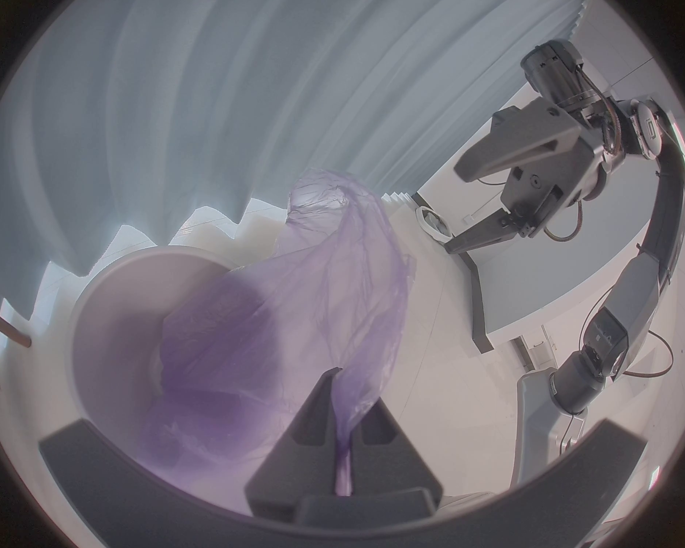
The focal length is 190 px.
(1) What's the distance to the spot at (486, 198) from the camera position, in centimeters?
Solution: Estimated at 158 centimeters.
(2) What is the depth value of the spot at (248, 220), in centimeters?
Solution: Depth: 60 centimeters.
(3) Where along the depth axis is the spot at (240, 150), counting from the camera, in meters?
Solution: Estimated at 0.37 meters.
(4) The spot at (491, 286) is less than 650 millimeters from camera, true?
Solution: no
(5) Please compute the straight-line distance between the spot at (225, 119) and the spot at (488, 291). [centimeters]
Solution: Best guess: 183 centimeters.
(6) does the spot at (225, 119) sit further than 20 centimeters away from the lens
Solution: yes
